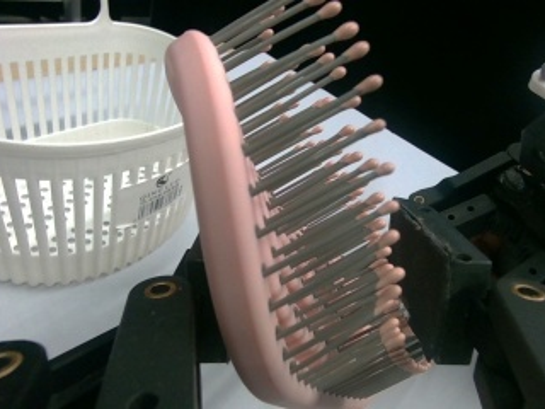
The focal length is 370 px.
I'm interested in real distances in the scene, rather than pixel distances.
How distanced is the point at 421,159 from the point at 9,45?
0.435 meters

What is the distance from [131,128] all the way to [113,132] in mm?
14

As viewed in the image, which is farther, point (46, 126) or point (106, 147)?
point (46, 126)

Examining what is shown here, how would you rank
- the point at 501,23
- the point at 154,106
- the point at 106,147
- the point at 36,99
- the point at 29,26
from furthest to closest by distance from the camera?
the point at 501,23 > the point at 154,106 > the point at 36,99 > the point at 29,26 > the point at 106,147

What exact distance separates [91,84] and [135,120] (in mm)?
43

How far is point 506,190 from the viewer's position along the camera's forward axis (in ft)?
0.530

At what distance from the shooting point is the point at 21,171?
146mm

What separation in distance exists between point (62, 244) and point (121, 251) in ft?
0.116

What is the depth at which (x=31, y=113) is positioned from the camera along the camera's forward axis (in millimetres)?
233

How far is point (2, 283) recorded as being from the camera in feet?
0.663

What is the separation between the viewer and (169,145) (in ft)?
0.592

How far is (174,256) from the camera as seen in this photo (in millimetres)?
249

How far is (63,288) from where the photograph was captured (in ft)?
0.689

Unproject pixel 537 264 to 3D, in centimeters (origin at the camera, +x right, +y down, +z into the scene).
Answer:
(10.9, 2.5, 14.7)

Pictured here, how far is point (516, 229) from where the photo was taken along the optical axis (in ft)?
0.534

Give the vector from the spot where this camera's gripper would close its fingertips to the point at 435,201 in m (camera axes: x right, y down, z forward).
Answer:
(0.063, -0.009, 0.059)

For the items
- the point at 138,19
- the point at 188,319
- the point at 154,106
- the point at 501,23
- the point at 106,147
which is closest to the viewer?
the point at 188,319

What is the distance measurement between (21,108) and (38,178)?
10.6cm

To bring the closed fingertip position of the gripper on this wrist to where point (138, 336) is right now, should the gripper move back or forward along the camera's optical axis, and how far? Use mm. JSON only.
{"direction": "back", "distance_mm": 54}

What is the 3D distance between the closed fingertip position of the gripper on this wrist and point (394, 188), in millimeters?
311

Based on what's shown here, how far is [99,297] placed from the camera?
21.3 cm

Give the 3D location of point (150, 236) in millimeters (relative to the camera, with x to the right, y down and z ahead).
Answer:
(-72, 19, 224)

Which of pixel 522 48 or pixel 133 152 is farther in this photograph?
pixel 522 48

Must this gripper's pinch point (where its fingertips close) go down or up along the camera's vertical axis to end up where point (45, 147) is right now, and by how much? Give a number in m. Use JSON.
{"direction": "up", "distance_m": 0.029}

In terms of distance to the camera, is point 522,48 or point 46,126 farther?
point 522,48

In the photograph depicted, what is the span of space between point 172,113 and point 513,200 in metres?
0.227

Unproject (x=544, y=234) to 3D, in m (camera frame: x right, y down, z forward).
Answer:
(0.113, 0.012, 0.148)
